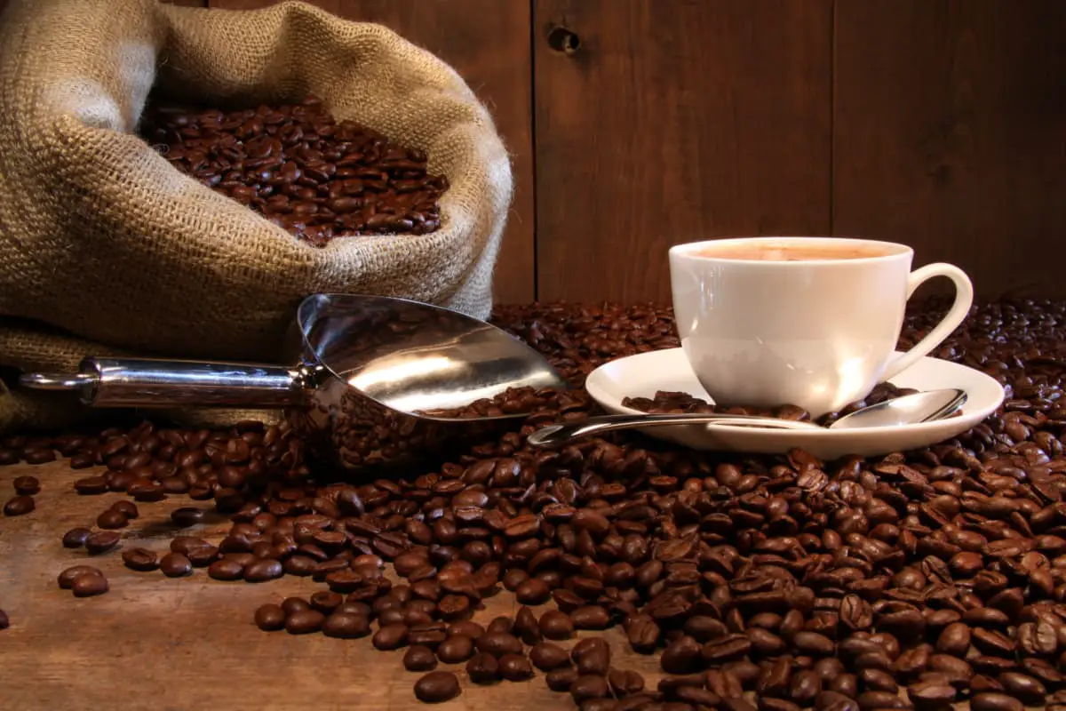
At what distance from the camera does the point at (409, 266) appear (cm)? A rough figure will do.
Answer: 67cm
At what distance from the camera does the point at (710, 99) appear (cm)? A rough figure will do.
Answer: 96cm
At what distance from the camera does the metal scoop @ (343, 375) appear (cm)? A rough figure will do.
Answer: 65cm
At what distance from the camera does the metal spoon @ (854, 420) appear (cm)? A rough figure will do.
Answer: 59cm
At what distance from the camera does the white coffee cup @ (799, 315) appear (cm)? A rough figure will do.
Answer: 58cm
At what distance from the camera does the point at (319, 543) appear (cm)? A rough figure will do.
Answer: 55cm
